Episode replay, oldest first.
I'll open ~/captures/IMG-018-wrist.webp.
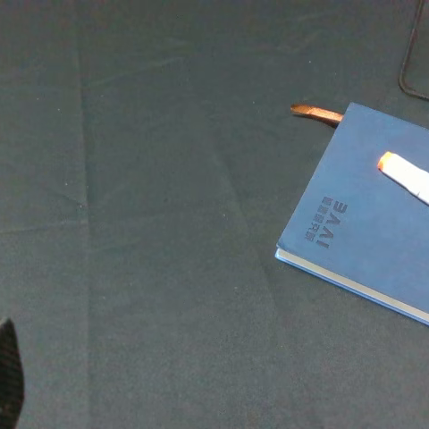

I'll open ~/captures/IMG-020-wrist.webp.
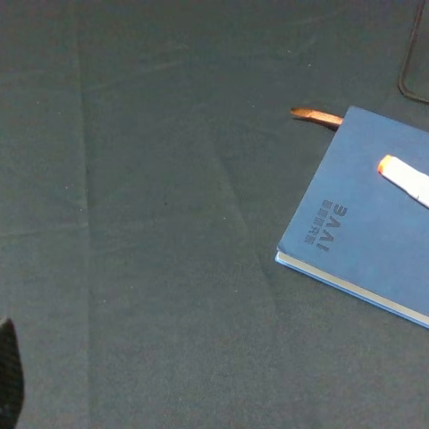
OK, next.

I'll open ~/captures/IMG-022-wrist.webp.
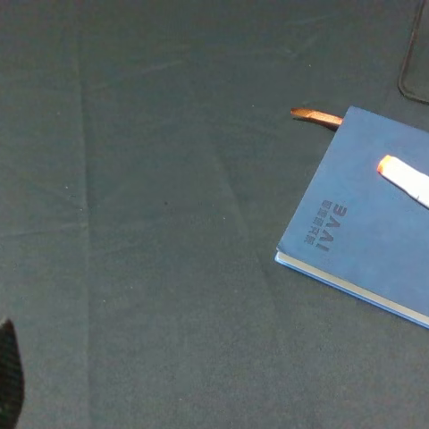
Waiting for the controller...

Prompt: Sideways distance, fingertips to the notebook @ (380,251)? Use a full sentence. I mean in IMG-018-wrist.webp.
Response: Relative to the jaws, the side-to-side position of the notebook @ (380,251) is 10.6 centimeters right.

